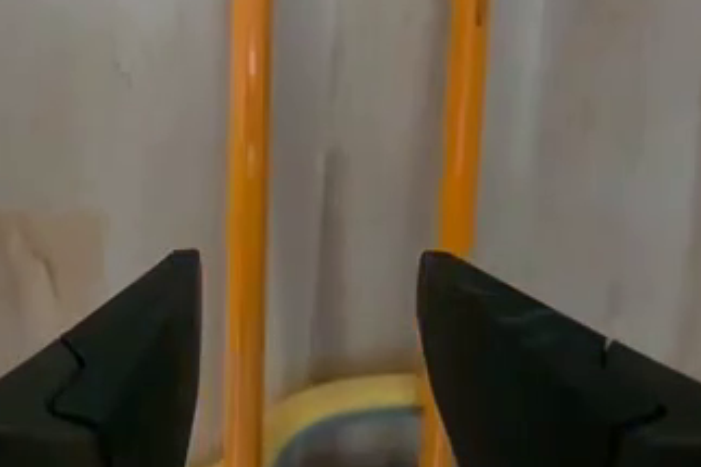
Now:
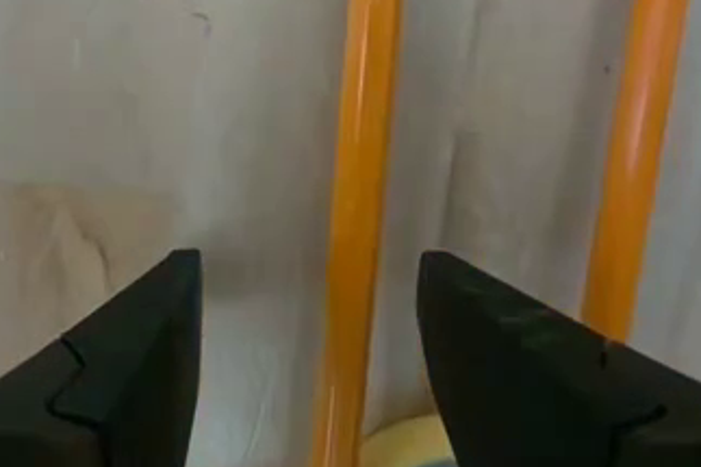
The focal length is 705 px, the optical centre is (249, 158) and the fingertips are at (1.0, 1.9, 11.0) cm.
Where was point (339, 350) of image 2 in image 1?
[241, 336]
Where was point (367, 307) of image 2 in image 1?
[260, 298]
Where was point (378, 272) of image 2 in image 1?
[267, 267]
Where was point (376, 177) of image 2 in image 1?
[260, 186]
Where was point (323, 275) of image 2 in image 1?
[224, 273]
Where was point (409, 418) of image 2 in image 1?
[305, 387]
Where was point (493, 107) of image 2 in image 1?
[352, 127]
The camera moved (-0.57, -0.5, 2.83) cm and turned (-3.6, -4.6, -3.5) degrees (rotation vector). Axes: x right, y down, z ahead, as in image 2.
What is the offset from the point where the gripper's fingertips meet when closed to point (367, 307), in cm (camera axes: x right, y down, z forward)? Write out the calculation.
In image 1: (260, 298)
Lens distortion: small
Without the rotation = (260, 298) rotated by (3.6, 4.6, 3.5) degrees = (309, 255)
Parallax in x = 309 - 367 = -58 px
Pixels from centre = 309 - 249 = 60 px
Depth = (focal length * move right - pixels from centre * move ahead) / parallax = (705 * (-0.57) - 60 * 2.83) / (-58) = (-401.85 - 169.8) / (-58) = -571.65 / (-58) = 9.9 cm
Right of the camera = (x - centre x) * depth / focal length = (367 - 249) * 9.9 / 705 = 1.7 cm
Down from the camera = (y - centre y) * depth / focal length = (307 - 158) * 9.9 / 705 = 2.1 cm
Offset = (right, down, depth) - fingertips = (1.7, 2.1, 9.9) - (1.0, 1.9, 11.0) = (0.7, 0.2, -1.1) cm
Is that point where the fingertips would close? yes
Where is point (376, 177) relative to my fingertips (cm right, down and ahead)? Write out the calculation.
In image 1: (260, 186)
Lens distortion: small
Without the rotation = (260, 186) rotated by (3.6, 4.6, 3.5) degrees = (316, 144)
Parallax in x = 316 - 376 = -60 px
Pixels from centre = 316 - 249 = 67 px
Depth = (focal length * move right - pixels from centre * move ahead) / parallax = (705 * (-0.57) - 67 * 2.83) / (-60) = (-401.85 - 189.61) / (-60) = -591.46 / (-60) = 9.9 cm
Right of the camera = (x - centre x) * depth / focal length = (376 - 249) * 9.9 / 705 = 1.8 cm
Down from the camera = (y - centre y) * depth / focal length = (177 - 158) * 9.9 / 705 = 0.3 cm
Offset = (right, down, depth) - fingertips = (1.8, 0.3, 9.9) - (1.0, 1.9, 11.0) = (0.8, -1.6, -1.1) cm
Is that point where the fingertips would close? no
